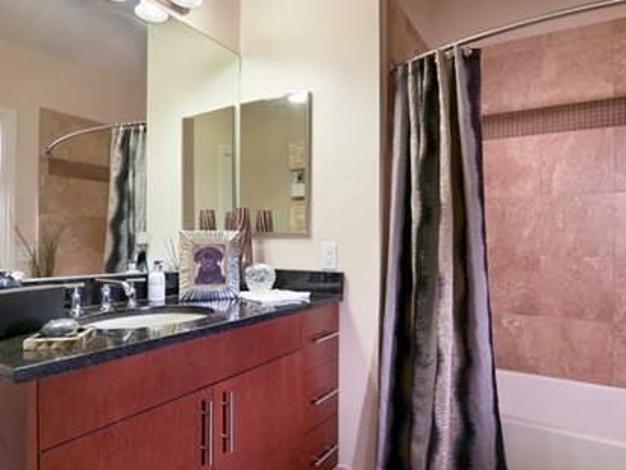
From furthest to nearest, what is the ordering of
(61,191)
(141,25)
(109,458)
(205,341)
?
(141,25), (61,191), (205,341), (109,458)

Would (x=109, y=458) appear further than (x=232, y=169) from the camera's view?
No

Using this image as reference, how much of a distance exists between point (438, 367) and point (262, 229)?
1.09m

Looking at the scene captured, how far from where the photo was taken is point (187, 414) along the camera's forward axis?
1188mm

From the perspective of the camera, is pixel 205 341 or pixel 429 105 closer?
pixel 205 341

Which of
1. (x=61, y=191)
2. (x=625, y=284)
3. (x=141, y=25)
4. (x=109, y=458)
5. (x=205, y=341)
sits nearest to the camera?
(x=109, y=458)

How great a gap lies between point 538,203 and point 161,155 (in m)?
2.11

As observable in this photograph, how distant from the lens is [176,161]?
6.54 ft

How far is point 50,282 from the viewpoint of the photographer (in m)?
1.49

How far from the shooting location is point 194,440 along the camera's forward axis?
1.21 metres

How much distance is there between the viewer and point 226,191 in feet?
7.24

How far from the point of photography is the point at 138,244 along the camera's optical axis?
1.81m

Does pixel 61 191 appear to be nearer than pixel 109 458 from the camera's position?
No

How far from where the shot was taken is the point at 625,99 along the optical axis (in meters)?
2.13

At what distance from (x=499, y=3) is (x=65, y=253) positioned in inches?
109

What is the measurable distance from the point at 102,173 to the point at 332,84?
1.11 metres

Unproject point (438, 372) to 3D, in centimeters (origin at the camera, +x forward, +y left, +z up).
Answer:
(161, -51, -55)

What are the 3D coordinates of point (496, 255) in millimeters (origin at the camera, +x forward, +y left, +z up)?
(2495, -1149, -127)

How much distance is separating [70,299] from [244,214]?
0.88 metres

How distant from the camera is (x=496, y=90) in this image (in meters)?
2.50

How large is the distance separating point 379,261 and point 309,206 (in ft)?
1.45

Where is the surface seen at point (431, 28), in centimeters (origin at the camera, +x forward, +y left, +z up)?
(268, -80, 139)

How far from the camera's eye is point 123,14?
68.7 inches
